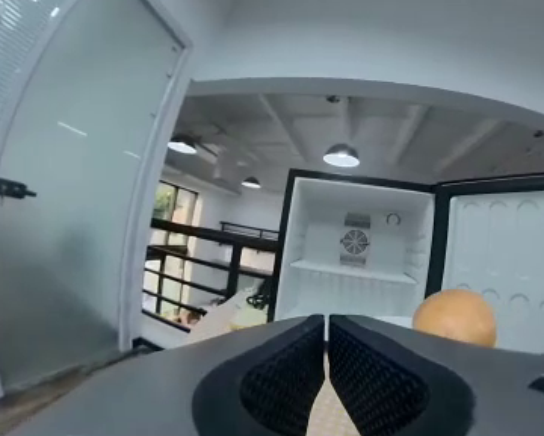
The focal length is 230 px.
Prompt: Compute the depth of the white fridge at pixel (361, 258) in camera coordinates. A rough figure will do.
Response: 737 mm

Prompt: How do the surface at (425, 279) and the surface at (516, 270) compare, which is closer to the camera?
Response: the surface at (516, 270)

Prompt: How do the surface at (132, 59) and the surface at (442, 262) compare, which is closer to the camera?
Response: the surface at (442, 262)

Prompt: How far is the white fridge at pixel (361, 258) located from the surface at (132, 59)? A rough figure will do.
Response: 1866 mm

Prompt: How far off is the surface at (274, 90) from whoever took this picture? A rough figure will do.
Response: 1741 mm

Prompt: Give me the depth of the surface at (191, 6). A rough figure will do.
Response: 1521 mm

